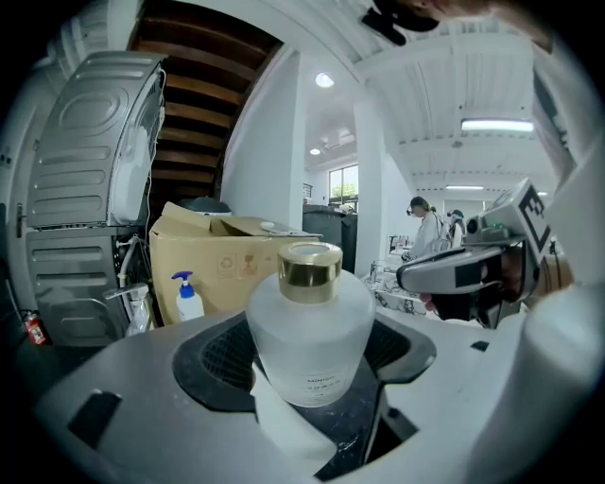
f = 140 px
How far is the surface at 349,230 from me, looking through this camera? Answer in a sentence.
The surface at 349,230 has a depth from the camera of 1544 mm.

How far is the surface at 262,114 from me, looking through this camera? Answer in a sentence.
The surface at 262,114 has a depth from the camera of 1028 mm.

How far is the surface at 372,277 from me, looking through this camera? Answer in a sentence.
The surface at 372,277 has a depth from the camera of 956 mm.

